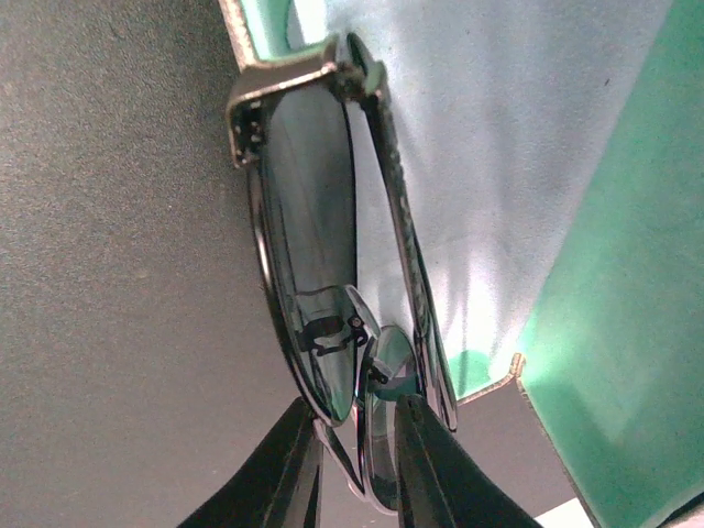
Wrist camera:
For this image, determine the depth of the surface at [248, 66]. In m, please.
roughly 0.076 m

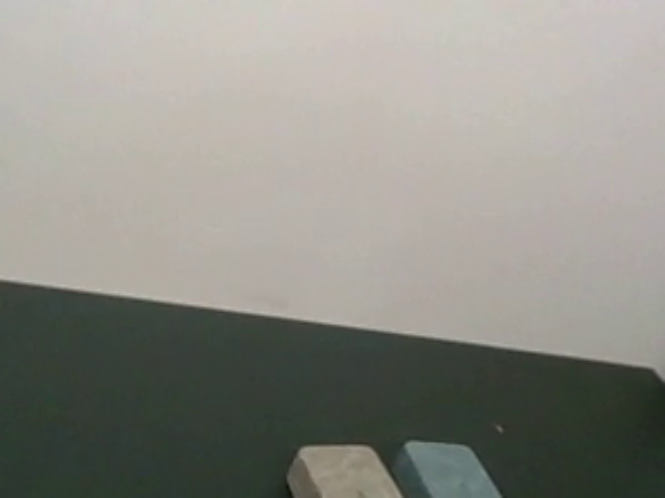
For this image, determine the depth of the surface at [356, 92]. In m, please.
roughly 0.758 m

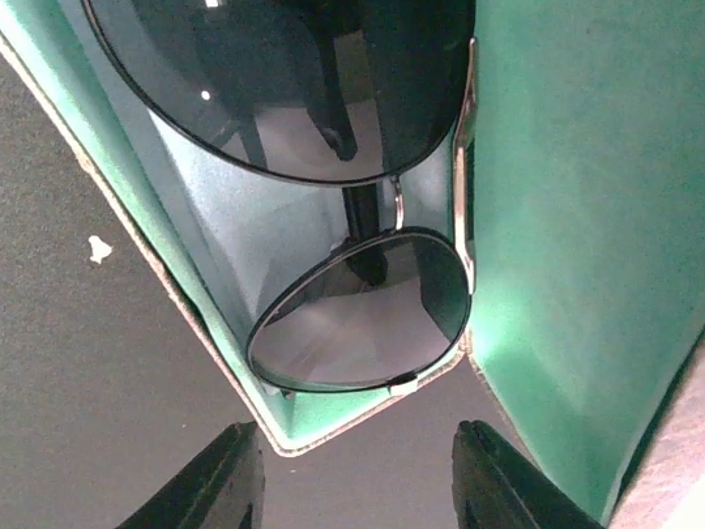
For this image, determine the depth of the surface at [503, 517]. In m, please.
roughly 0.071 m

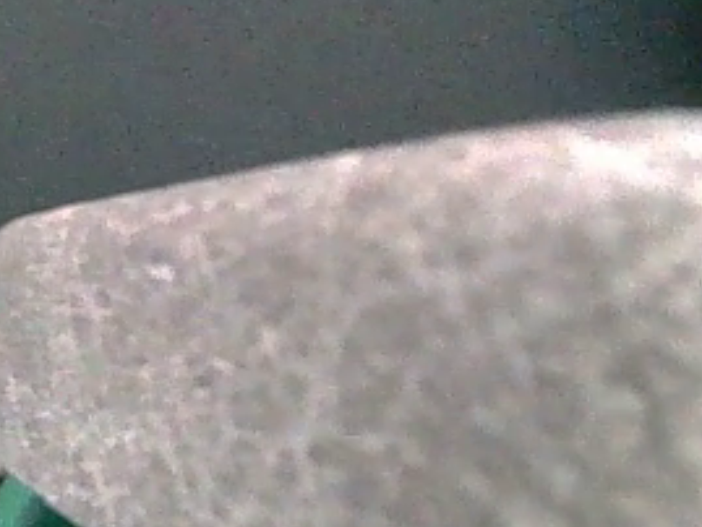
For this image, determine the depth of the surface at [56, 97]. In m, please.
roughly 0.101 m

